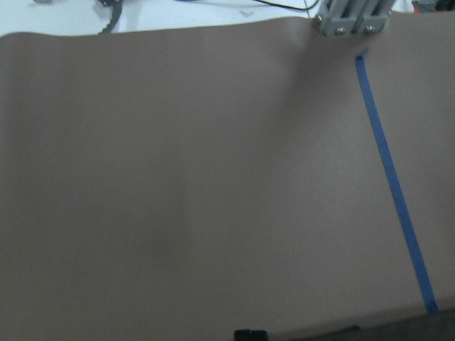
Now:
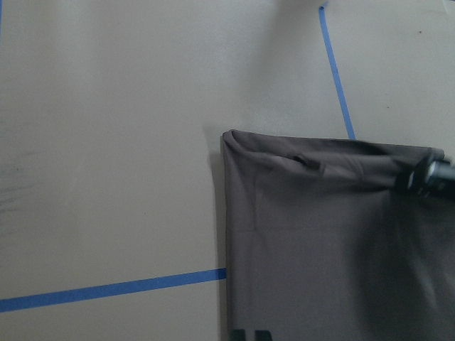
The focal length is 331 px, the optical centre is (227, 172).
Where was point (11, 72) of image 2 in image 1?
out of view
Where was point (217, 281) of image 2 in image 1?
out of view
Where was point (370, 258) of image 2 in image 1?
out of view
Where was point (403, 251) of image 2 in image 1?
out of view
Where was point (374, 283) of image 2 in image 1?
out of view
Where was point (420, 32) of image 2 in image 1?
out of view
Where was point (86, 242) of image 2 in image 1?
out of view
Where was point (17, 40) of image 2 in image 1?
out of view
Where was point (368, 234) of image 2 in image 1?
out of view
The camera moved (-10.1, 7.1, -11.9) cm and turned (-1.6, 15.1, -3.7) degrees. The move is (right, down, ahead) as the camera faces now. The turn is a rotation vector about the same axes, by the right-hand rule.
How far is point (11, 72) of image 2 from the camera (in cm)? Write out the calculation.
Match in image 1: out of view, so can't triangulate
Depth ≈ 32.3 cm
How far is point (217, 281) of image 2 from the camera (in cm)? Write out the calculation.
Match in image 1: out of view, so can't triangulate
Depth ≈ 32.0 cm
